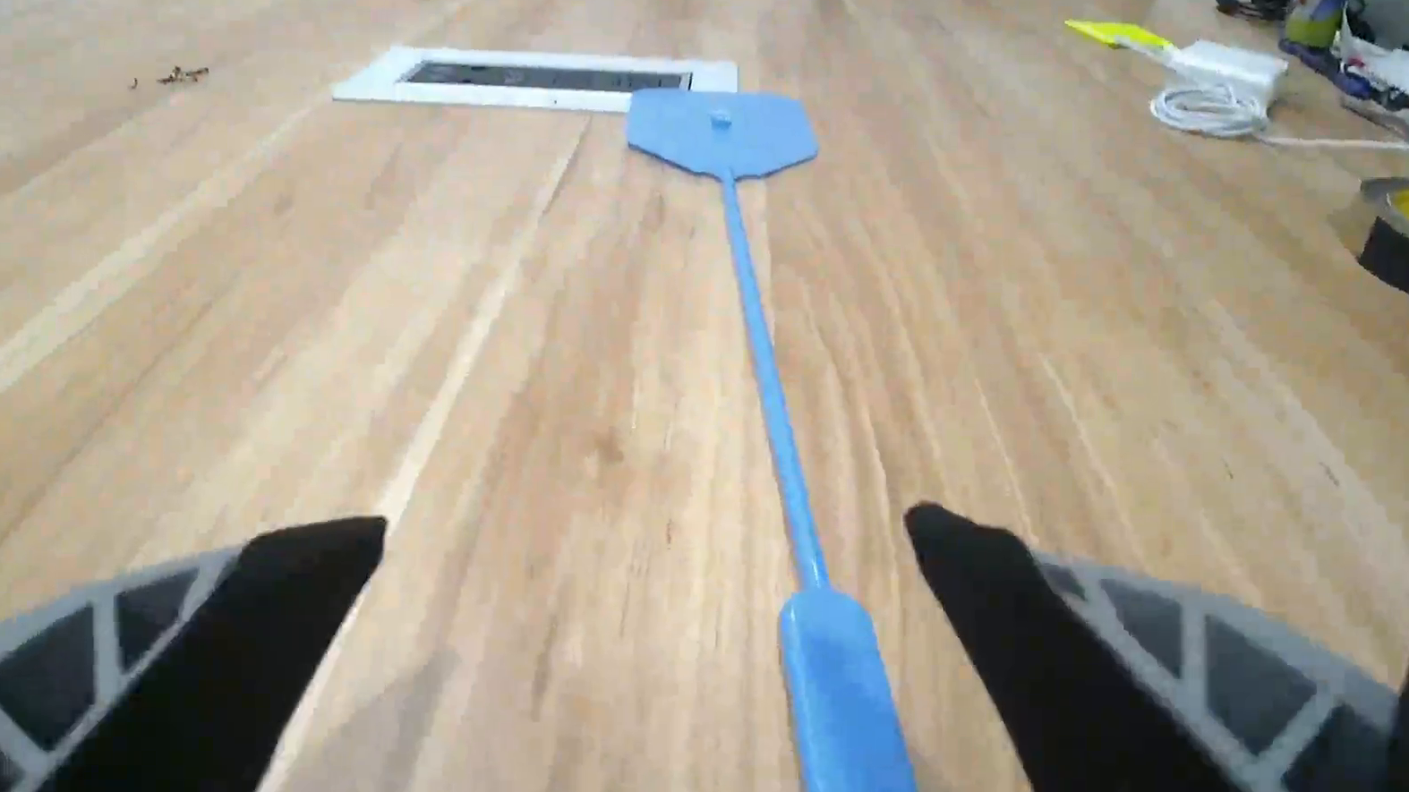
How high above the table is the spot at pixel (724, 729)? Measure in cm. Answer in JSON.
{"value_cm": 0.0}

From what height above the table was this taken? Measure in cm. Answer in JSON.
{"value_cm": 16.5}

